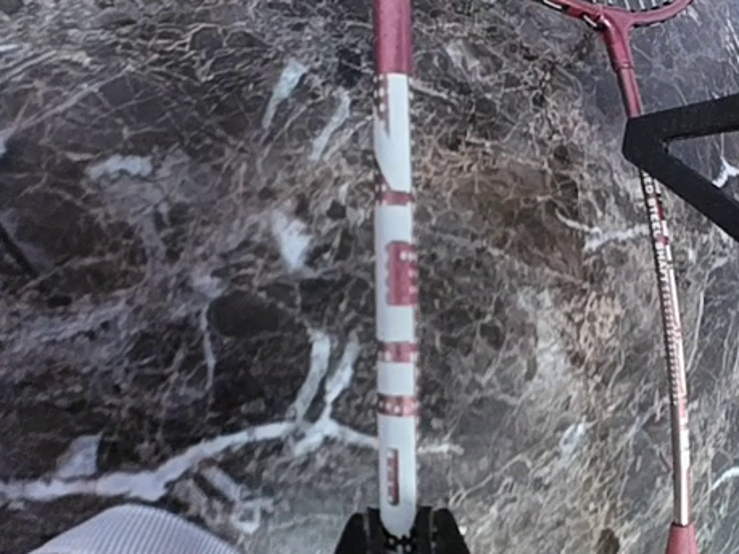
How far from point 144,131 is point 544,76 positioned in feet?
0.483

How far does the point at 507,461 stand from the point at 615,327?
2.83 inches

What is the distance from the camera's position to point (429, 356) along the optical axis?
0.156 m

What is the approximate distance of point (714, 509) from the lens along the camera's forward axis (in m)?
0.232

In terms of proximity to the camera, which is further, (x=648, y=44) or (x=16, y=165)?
(x=648, y=44)

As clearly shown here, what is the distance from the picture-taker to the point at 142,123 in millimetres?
123

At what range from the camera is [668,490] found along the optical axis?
0.211 m

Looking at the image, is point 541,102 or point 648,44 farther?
point 648,44

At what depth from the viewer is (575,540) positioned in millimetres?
179

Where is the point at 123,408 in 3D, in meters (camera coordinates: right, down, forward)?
(-0.056, 0.030, 0.116)

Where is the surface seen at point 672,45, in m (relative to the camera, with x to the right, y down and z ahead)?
(0.167, -0.126, 0.254)

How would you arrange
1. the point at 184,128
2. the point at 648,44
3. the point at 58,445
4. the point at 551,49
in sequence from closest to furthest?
the point at 58,445, the point at 184,128, the point at 551,49, the point at 648,44

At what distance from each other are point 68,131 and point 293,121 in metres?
0.059

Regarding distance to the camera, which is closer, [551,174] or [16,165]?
[16,165]

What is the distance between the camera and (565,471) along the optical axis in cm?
17.9

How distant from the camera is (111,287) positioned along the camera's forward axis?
11.7cm

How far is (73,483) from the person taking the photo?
4.24 inches

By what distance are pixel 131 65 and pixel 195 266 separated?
2.10 inches

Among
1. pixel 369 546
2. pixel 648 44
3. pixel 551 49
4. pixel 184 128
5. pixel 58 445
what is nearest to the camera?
pixel 369 546

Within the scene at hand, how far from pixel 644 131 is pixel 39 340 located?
196 mm

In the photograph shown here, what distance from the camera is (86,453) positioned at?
0.362ft

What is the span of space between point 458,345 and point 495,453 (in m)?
0.038

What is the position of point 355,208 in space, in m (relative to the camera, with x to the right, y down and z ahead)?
(-0.004, -0.019, 0.149)
